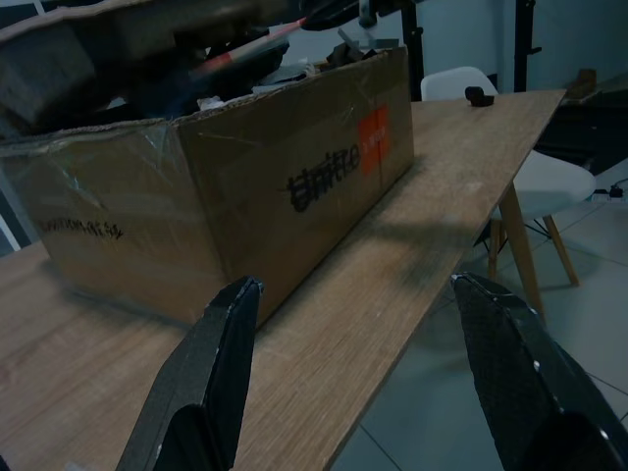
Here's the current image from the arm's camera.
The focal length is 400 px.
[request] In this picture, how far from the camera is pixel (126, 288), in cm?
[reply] 37.6 cm
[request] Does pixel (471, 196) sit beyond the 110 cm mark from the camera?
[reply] no
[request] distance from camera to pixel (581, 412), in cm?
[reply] 6.2 cm
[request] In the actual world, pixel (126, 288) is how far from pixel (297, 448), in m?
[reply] 0.246 m
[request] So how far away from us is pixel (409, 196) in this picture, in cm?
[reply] 51.0 cm
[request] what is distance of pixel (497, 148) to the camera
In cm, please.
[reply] 60.9 cm
